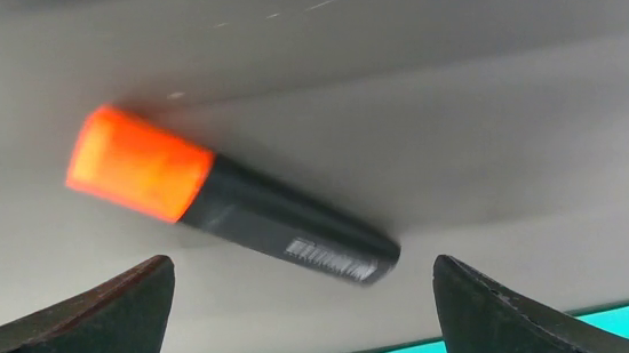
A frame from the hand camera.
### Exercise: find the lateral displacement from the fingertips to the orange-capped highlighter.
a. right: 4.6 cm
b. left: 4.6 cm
b

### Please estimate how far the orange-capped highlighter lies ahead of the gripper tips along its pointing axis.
0.8 cm

